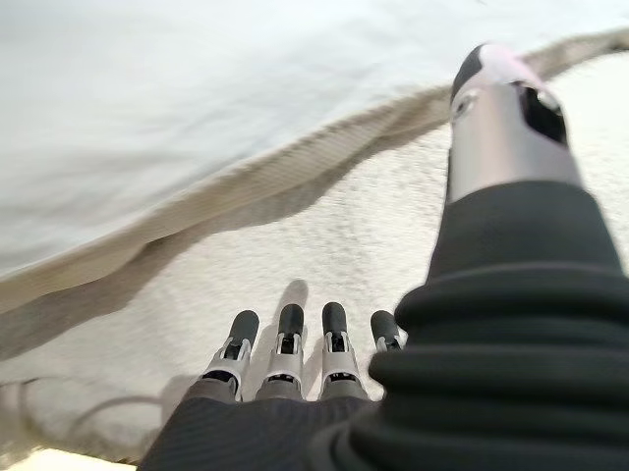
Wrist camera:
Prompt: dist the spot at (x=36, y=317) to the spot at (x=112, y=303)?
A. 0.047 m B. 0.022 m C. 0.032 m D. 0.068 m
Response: A. 0.047 m

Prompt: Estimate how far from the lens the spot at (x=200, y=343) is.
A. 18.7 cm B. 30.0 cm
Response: A. 18.7 cm

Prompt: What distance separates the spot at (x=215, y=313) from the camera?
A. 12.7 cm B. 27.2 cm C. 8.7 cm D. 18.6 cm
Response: D. 18.6 cm

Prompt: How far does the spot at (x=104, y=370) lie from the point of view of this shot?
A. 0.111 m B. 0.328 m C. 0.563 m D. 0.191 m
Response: D. 0.191 m

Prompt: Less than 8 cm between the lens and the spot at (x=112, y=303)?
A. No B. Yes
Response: A. No

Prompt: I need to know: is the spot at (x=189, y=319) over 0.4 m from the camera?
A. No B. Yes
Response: A. No

